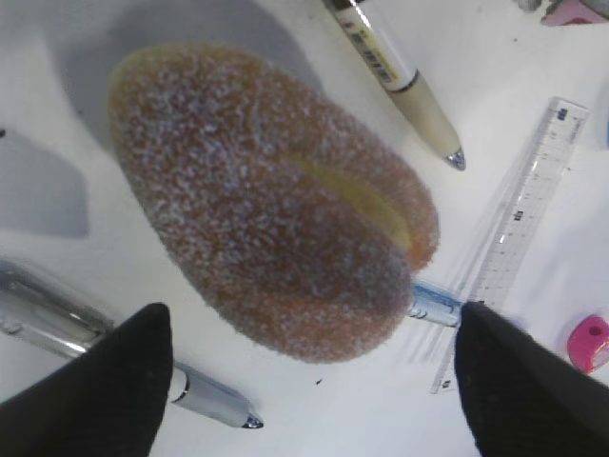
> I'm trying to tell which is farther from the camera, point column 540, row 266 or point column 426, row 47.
point column 540, row 266
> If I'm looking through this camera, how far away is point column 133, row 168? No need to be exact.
10 cm
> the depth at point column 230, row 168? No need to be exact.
9 cm
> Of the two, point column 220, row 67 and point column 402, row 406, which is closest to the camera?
point column 220, row 67
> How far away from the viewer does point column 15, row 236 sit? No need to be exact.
13 cm
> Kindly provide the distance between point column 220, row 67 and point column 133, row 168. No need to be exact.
3 cm
